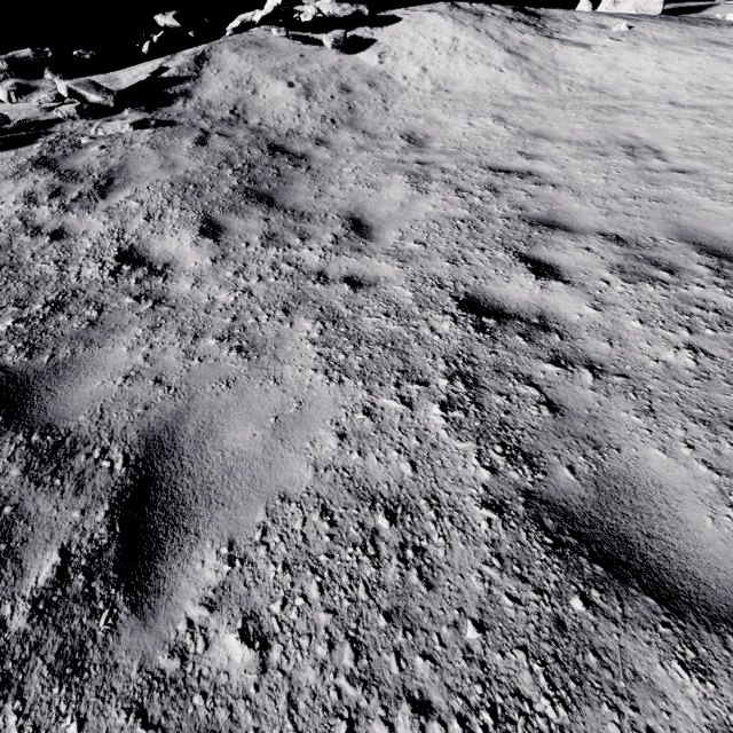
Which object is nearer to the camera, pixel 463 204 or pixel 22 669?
pixel 22 669

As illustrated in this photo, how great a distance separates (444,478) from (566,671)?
97 cm

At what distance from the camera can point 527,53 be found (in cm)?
1173

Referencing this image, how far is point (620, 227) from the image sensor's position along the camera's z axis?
4574mm

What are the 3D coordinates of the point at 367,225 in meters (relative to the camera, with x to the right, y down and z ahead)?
(0.01, -1.93, 4.99)

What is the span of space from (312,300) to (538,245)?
2.76 metres

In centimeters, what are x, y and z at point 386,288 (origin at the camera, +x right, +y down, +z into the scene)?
(21, -83, 386)

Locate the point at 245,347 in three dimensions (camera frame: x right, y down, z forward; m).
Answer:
(-1.07, -0.17, 3.24)

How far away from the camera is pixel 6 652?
1618mm

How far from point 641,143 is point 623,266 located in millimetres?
4892

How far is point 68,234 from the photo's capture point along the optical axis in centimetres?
488

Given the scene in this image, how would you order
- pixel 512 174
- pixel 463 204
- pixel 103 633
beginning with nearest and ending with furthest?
pixel 103 633, pixel 463 204, pixel 512 174

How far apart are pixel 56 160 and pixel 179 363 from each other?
6353 mm

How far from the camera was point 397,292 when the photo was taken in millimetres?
3787

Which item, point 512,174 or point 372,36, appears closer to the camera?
point 512,174

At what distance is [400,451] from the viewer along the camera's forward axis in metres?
2.35

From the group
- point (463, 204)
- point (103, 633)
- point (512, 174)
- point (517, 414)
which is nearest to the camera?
point (103, 633)

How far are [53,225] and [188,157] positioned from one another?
261 centimetres

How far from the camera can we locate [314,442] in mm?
2426

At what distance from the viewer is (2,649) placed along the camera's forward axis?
1625 mm

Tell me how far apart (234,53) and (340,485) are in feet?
44.2

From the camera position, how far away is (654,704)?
4.65ft

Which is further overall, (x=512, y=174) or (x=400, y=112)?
(x=400, y=112)
